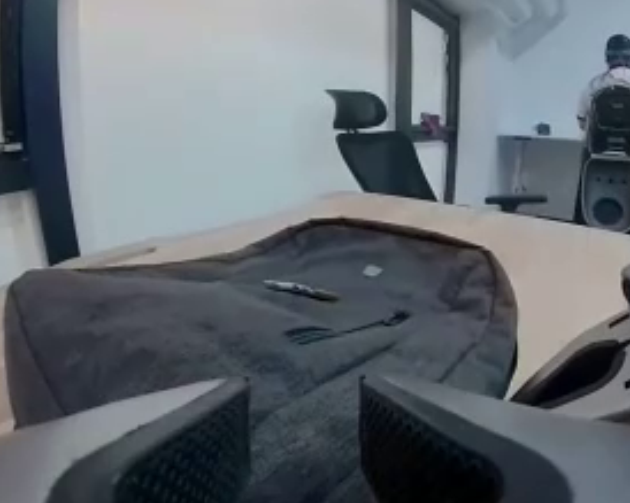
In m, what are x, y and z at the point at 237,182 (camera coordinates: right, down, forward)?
(-0.250, -0.223, 1.094)

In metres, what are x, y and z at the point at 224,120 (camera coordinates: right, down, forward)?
(-0.279, -0.401, 0.994)

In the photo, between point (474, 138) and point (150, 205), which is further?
point (474, 138)

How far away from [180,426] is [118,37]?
3.118ft

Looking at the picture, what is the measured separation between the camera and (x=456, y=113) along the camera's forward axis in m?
2.372

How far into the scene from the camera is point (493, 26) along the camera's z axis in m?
2.036

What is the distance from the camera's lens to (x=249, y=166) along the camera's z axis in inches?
43.82

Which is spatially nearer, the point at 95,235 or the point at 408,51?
the point at 95,235

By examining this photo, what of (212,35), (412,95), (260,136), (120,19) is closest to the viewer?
(120,19)

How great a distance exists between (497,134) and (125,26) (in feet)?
8.831

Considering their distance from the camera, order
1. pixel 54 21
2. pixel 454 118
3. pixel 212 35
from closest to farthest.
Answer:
1. pixel 54 21
2. pixel 212 35
3. pixel 454 118

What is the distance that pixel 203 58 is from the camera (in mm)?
882

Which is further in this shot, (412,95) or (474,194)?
(474,194)

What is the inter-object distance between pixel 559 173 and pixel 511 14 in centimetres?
136.4

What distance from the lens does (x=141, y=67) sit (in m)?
0.758

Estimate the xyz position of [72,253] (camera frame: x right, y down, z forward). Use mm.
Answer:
(-538, 16, 677)

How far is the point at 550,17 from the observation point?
7.569 feet

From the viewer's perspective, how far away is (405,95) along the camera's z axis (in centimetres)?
172.9

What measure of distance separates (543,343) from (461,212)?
1.648 feet

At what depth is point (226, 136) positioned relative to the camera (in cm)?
101.6

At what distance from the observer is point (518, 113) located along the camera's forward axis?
8.889 ft

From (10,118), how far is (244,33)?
2.409 feet

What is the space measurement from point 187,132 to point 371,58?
3.476 feet
